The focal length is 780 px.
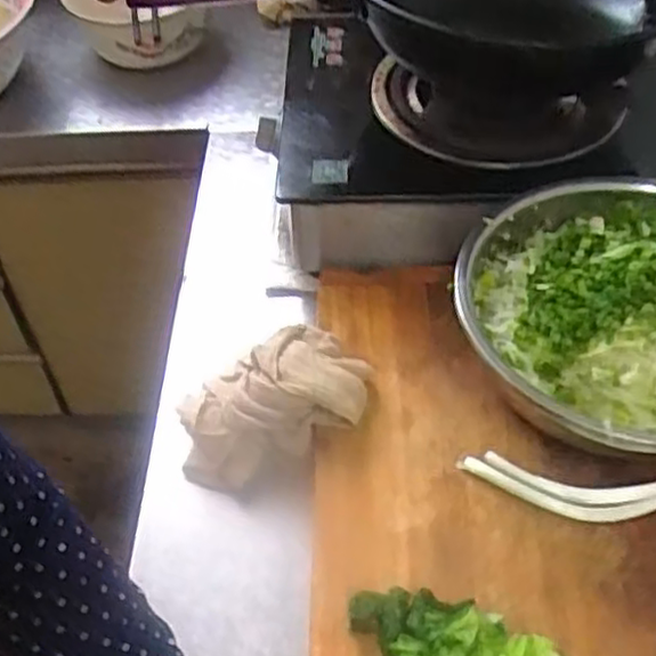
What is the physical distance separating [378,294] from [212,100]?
417 millimetres

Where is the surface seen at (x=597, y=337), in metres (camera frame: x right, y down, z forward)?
(0.180, 0.007, 0.549)

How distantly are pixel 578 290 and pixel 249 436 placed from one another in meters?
0.26

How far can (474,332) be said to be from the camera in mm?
600

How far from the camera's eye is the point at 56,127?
0.97 m

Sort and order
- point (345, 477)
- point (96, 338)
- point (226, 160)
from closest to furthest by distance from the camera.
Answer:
1. point (345, 477)
2. point (226, 160)
3. point (96, 338)

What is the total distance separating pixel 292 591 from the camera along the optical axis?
0.56 metres

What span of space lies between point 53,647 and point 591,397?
388mm

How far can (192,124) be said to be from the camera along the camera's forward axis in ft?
3.13

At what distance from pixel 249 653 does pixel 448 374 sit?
10.86 inches

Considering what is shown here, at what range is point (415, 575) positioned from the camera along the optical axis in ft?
1.79

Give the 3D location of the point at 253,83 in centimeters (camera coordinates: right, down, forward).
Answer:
(-9.5, -30.5, 100.2)

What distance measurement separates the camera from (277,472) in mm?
607

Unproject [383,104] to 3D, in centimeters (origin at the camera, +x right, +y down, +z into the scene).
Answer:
(5.0, -20.5, 74.9)

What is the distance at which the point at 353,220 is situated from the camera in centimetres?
72.1

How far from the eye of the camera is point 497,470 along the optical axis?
0.59m

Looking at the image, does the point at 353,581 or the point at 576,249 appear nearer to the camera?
the point at 353,581

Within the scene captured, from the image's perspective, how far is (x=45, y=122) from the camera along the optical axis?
0.97 meters

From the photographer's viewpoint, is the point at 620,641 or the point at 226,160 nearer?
the point at 620,641

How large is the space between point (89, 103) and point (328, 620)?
74.2cm

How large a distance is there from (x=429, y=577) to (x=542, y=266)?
0.810 ft

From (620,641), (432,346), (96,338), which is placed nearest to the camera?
(620,641)

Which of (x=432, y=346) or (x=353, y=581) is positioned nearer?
(x=353, y=581)
